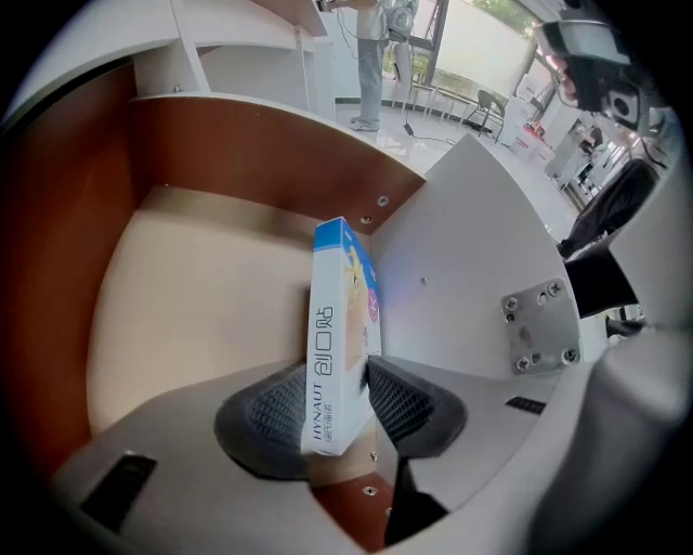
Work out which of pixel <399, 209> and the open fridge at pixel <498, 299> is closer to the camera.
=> Not visible.
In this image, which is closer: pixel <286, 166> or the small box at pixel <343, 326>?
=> The small box at pixel <343, 326>.
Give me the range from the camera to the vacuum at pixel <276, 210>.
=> Not in frame.
